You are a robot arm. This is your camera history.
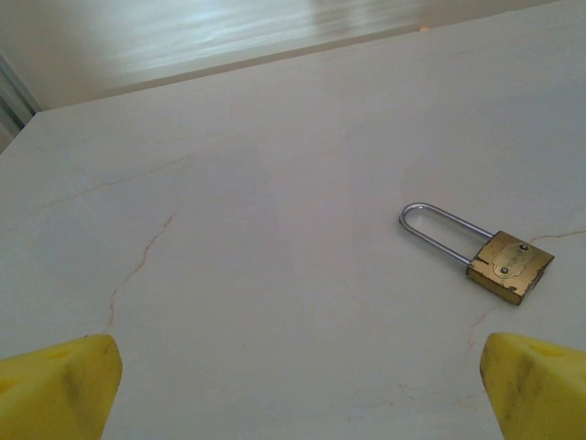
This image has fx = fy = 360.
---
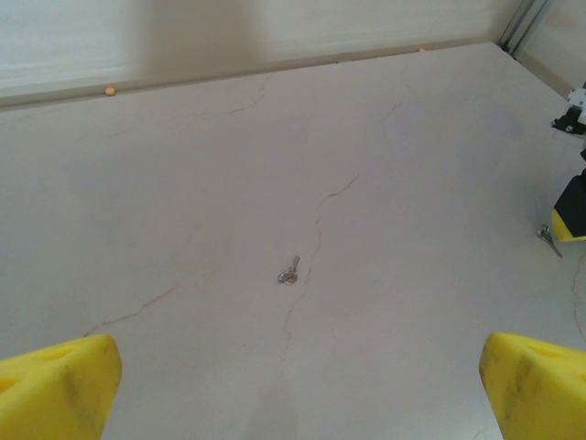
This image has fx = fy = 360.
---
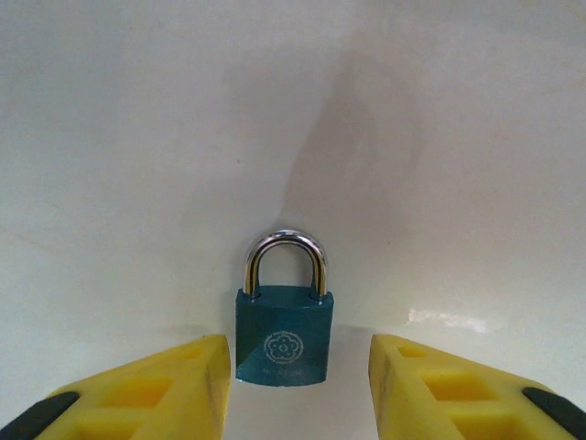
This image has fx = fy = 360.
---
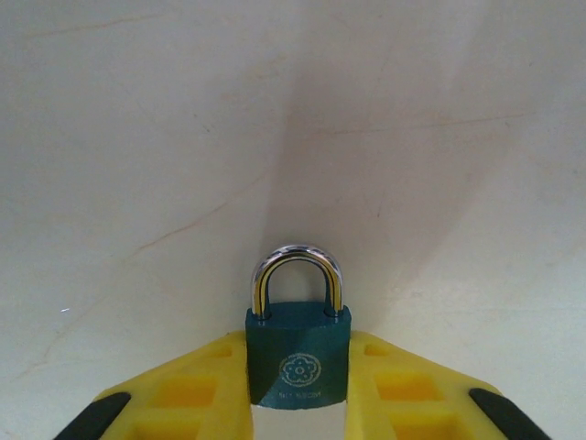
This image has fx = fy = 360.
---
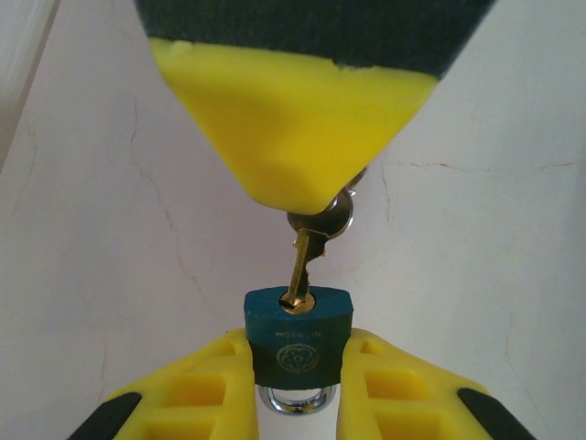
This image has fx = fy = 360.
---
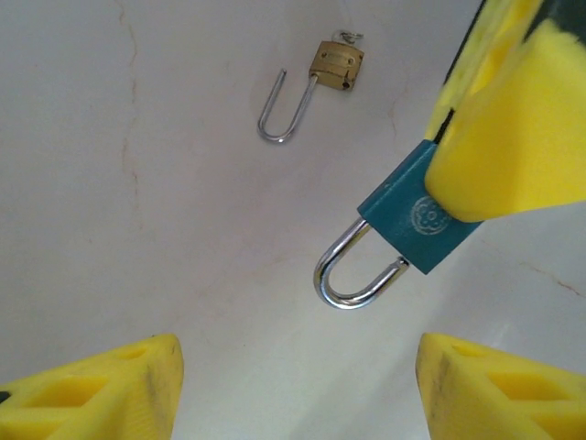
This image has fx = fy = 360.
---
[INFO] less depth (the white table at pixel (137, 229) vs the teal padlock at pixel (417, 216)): the teal padlock
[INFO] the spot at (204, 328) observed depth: 19 centimeters
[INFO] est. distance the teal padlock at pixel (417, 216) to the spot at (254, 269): 13 centimeters
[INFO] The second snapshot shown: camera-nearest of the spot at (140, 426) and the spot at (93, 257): the spot at (140, 426)
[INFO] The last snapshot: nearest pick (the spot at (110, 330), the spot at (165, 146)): the spot at (110, 330)
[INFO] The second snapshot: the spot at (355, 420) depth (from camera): 26 centimeters
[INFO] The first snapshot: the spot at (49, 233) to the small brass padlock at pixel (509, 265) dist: 29 centimeters
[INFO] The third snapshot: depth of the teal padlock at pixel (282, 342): 9 centimeters
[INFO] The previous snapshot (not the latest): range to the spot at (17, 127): 47 centimeters
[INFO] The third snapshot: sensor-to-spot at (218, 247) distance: 9 centimeters
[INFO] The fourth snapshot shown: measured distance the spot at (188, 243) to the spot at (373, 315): 5 centimeters
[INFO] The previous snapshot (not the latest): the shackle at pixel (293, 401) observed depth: 9 centimeters
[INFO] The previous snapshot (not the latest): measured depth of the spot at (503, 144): 19 centimeters
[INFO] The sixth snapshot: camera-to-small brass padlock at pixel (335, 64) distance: 23 centimeters
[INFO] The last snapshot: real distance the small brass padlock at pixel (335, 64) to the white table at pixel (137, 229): 16 centimeters
